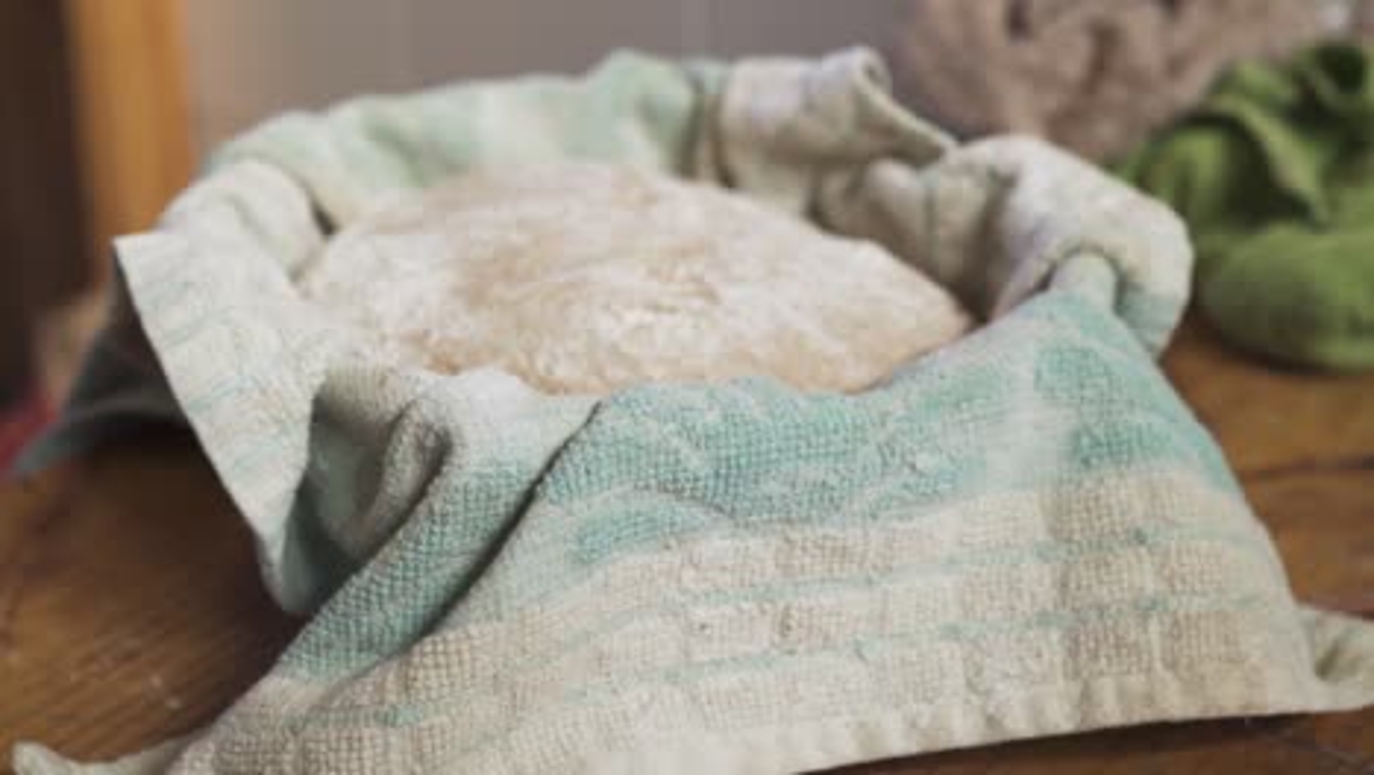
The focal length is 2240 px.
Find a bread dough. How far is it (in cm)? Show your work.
Position in the image: (623, 286)
Edge pixels: (306, 268), (964, 315)
Size in pixels = √((964 - 306)² + (315 - 268)²) = 660 px
Physical size ≈ 21.0 cm
Depth = focal length · physical size / size in pixels = 2240 · 21.0 / 660 = 71.3 cm
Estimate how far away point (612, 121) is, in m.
0.871
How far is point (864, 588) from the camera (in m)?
0.602
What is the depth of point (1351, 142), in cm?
86.6
